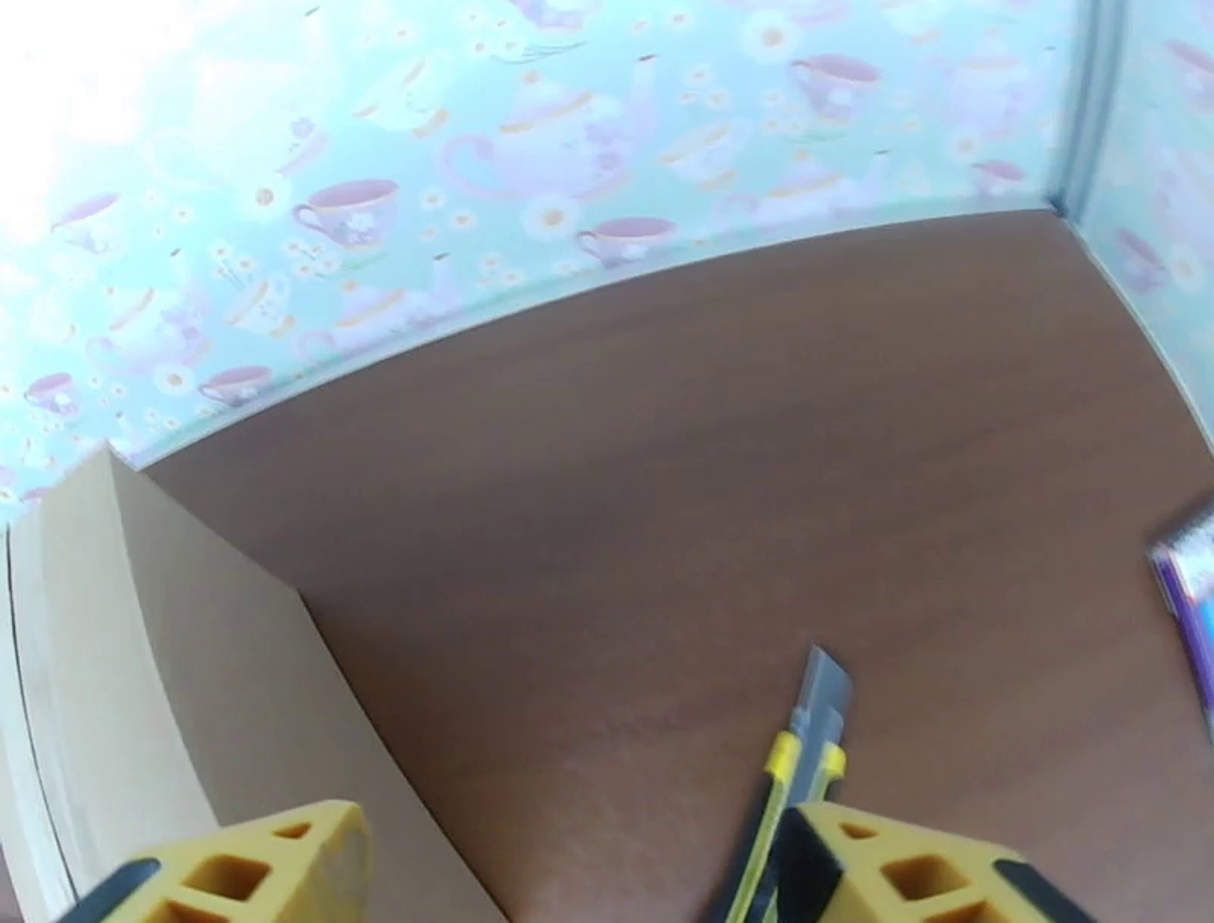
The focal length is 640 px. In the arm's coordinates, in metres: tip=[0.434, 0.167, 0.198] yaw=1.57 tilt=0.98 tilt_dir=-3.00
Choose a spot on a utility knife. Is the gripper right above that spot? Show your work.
Utility knife: pixel (812, 727)
Where the gripper would land: (682, 821)
Offset right in the image ≈ 0.058 m
Offset up in the image ≈ 0.036 m
Image right, in the arm's axes = (cos(yaw), sin(yaw)) = (cos(1.57), sin(1.57)) = (0.001, 1.000)
Image up, in the arm's axes = (-sin(yaw), cos(yaw)) = (-1.000, 0.001)
Move = offset right · image right + offset up · image up = 0.058 · (0.001, 1.000) + 0.036 · (-1.000, 0.001) = (-0.036, 0.058) m
Target = tip + move = (0.434, 0.167) + (-0.036, 0.058) = (0.398, 0.225) m
Length of the move = √((-0.036)² + 0.058²) = 0.068 m
Lined up (within 0.02 m)? 0.068 ≥ 0.02, so no
